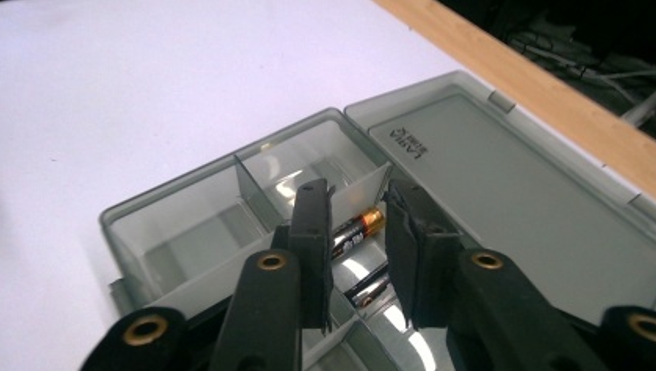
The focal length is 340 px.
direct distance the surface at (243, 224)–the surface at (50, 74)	194 millimeters
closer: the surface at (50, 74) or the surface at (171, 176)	The surface at (171, 176)
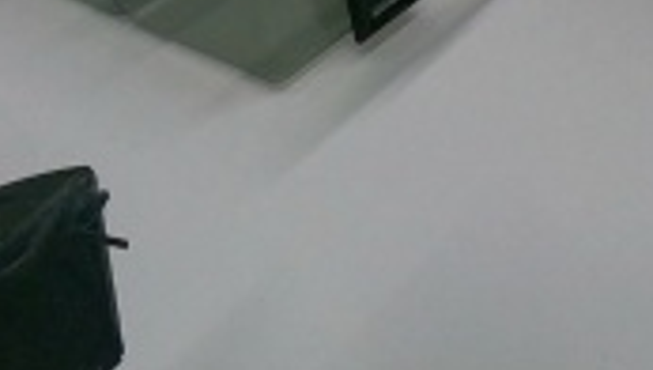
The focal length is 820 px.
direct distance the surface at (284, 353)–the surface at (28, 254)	82 millimeters
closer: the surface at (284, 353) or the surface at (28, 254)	The surface at (28, 254)
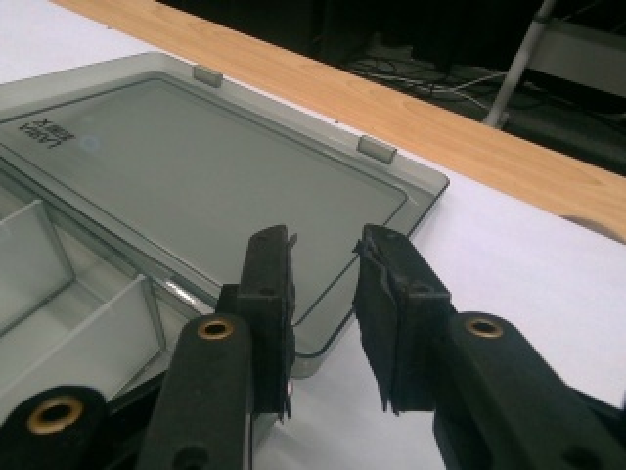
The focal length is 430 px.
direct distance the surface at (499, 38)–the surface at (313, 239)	1893 millimeters
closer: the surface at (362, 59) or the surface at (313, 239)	The surface at (313, 239)
